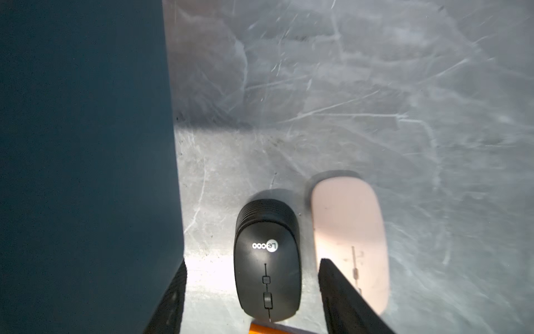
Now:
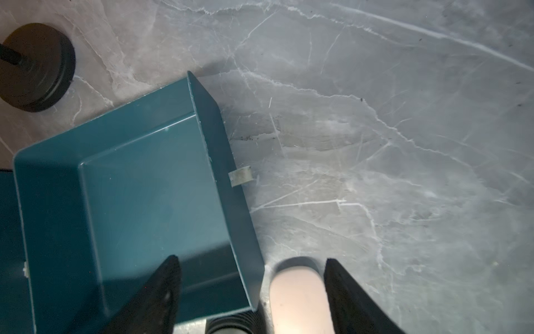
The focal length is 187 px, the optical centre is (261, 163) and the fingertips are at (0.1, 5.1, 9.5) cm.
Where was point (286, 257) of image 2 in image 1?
[330, 169]
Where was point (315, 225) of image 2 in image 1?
[368, 138]
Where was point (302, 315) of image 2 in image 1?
[348, 220]
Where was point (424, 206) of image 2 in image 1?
[494, 132]
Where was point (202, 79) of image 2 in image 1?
out of view
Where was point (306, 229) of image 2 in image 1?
[357, 142]
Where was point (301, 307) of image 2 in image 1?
[348, 214]
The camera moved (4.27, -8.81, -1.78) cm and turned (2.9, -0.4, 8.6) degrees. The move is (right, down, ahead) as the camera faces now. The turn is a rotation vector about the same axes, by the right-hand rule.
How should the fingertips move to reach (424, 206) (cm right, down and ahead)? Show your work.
In image 1: (494, 132)
Lens distortion: small
Corrected for the turn = (494, 132) rotated by (-2.9, 0.4, -8.6) degrees = (488, 107)
Parallax in y = 107 − 206 = -99 px
Pixels from centre = 107 − 163 = -56 px
Depth = (focal length × move down − pixels from centre × move ahead) ÷ parallax = (187 × (-8.81) − (-56) × (-1.78)) ÷ (-99) = (-1647.47 − 99.68) ÷ (-99) = -1747.15 ÷ (-99) = 17.6 cm
Right of the camera ≈ 15.3 cm
Down from the camera ≈ 3.9 cm
Offset = (right, down, depth) − fingertips = (15.3, 3.9, 17.6) − (0.1, 5.1, 9.5) = (15.2, -1.2, 8.1) cm
Is that point where the fingertips would close? no
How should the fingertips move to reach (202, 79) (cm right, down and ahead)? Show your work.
In image 1: out of view, so can't triangulate
Estimated depth ≈ 23.2 cm
Right of the camera ≈ -7.3 cm
Down from the camera ≈ -9.7 cm
Offset = (right, down, depth) − fingertips = (-7.3, -9.7, 23.2) − (0.1, 5.1, 9.5) = (-7.4, -14.8, 13.7) cm
Is that point where the fingertips would close? no
